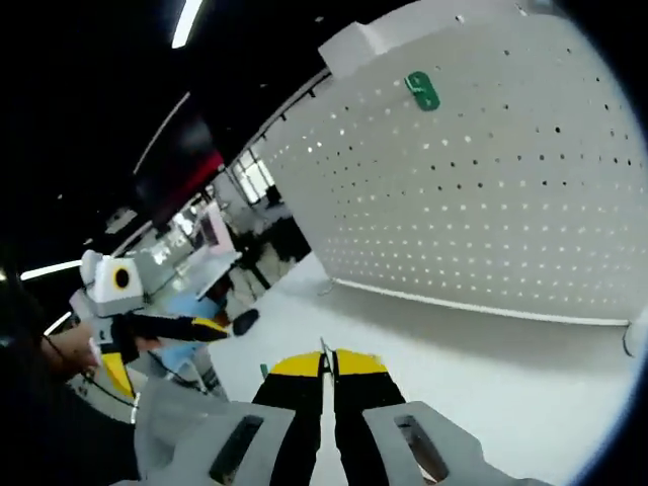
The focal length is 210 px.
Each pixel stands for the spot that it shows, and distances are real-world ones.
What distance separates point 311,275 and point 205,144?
1.858 feet

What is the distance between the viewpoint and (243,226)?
4.56m

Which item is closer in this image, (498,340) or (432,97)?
(432,97)

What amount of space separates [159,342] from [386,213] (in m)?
0.36

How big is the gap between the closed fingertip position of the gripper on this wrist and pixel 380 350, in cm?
22.4

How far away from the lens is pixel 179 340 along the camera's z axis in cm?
19.9

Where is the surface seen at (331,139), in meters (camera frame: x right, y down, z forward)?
(0.005, -0.160, 0.278)

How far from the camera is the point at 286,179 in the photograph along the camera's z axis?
418mm

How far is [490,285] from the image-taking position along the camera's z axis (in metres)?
0.23

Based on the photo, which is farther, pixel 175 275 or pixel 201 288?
pixel 175 275

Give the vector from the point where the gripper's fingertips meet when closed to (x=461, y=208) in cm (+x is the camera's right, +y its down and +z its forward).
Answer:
(14.3, -10.5, 8.4)

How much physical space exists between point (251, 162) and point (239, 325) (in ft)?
18.47

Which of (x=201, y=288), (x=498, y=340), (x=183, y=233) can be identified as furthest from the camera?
(x=183, y=233)

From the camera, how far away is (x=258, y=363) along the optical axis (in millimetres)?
401

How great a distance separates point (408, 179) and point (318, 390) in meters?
0.24

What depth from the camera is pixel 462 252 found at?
0.802 feet

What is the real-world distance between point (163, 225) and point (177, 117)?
0.51 meters

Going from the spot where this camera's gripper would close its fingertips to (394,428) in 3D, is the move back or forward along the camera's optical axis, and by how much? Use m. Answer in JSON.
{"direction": "back", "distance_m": 0.083}

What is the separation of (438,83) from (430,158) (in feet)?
0.29

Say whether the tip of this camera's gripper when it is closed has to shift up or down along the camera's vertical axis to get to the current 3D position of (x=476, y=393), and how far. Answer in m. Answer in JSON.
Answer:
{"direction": "down", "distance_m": 0.119}

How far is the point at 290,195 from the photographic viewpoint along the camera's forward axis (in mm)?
445

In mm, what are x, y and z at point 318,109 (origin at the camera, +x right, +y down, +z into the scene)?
(-14, -199, 256)

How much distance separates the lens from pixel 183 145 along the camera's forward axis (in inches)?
22.59

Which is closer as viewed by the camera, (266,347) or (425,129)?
(425,129)

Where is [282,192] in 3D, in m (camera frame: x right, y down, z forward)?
(-0.100, -0.129, 0.458)

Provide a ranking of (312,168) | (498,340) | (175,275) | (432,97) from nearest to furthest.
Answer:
1. (432,97)
2. (498,340)
3. (312,168)
4. (175,275)

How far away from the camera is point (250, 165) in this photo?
512.7 cm
